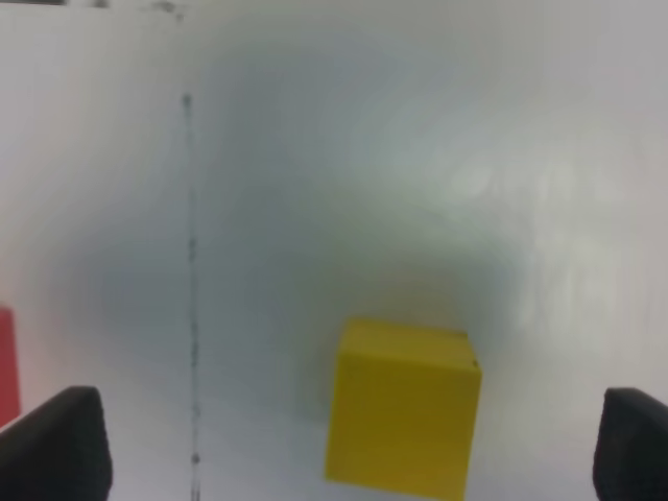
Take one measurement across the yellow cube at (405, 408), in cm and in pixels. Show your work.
True span: about 4.3 cm
Opposite edges: (333, 398), (475, 419)
Apparent span = sqrt((475 - 333)^2 + (419 - 398)^2) = 144 px
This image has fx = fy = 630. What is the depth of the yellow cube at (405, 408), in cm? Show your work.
Depth = focal length * true span / apparent span = 630 * 4.3 / 144 = 18.8 cm
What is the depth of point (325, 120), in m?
0.213
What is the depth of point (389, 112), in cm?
21.2
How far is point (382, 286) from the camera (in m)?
0.221
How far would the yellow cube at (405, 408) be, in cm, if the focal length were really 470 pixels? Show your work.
Depth = focal length * true span / apparent span = 470 * 4.3 / 144 = 14.0 cm
